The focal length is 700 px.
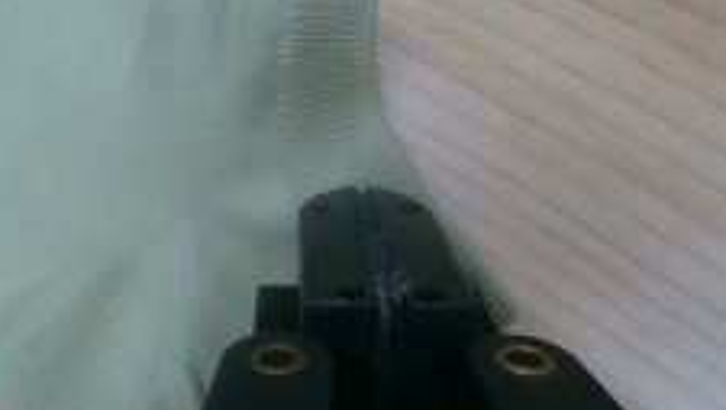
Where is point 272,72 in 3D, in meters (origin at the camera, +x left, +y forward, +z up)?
(0.014, 0.103, 0.020)

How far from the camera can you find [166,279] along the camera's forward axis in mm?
94

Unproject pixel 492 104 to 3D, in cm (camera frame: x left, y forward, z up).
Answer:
(-2.3, 13.1, 1.8)

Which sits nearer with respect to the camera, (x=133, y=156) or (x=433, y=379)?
(x=433, y=379)

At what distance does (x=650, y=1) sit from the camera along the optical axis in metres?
0.141

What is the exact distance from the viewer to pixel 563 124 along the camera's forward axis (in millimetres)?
130

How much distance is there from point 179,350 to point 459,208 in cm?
5.5

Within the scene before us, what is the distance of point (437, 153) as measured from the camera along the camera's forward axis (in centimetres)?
12.6

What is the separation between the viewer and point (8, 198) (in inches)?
4.53

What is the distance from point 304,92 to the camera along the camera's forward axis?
0.346ft

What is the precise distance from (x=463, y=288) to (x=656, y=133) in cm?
6.7

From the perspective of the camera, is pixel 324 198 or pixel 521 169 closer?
pixel 324 198

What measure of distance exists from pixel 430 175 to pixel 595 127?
0.103ft

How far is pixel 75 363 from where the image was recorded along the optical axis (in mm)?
98

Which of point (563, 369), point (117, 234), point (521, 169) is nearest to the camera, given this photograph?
point (563, 369)

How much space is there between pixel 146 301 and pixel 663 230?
0.085m

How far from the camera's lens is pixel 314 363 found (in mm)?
72

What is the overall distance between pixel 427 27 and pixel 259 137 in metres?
0.049

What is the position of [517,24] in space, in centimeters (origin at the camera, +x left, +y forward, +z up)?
(-2.9, 13.8, 3.4)

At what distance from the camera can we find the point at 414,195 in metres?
0.111

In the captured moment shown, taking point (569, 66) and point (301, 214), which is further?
point (569, 66)

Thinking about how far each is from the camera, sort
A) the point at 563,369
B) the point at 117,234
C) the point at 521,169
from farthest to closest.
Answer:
the point at 521,169
the point at 117,234
the point at 563,369

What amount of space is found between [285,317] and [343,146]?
1.24 inches
